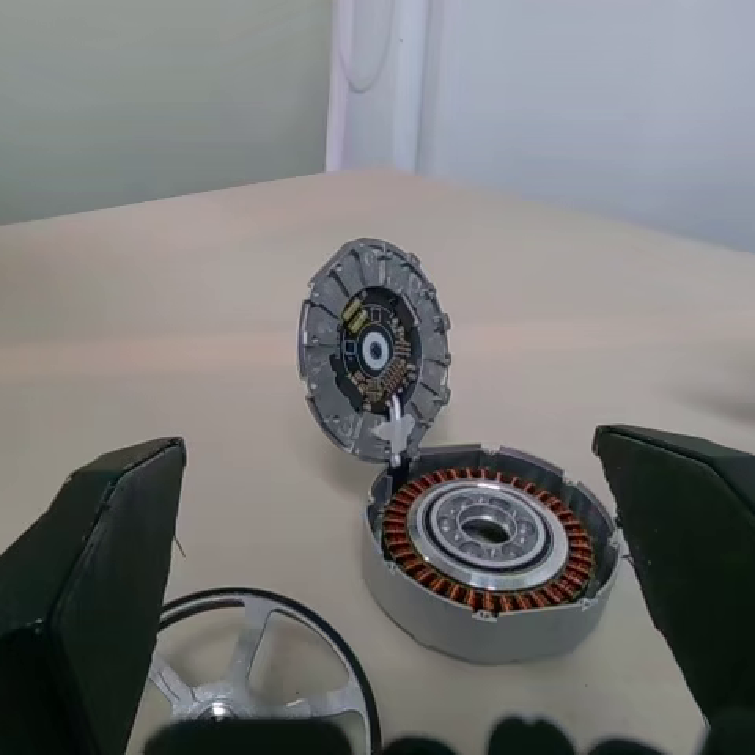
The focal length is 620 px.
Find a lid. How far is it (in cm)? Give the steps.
Location: (375, 354)
Edge pixels: (375, 239), (375, 461)
Span in the image = 461 − 239 = 222 px
Real span ≈ 8.9 cm
Distance from the camera = focal length × real span ÷ span in the image = 620 × 8.9 ÷ 222 = 24.9 cm
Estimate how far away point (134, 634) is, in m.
0.077
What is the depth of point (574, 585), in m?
0.207
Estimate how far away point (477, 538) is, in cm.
22.8
